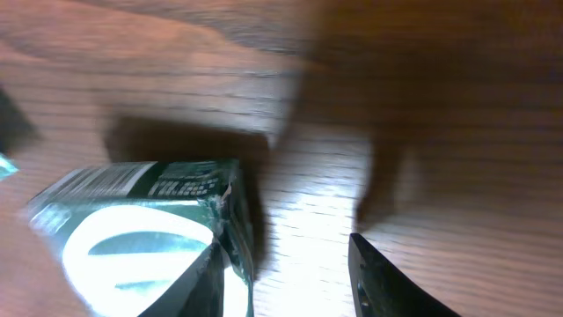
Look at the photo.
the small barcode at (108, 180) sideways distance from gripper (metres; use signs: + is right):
-0.06
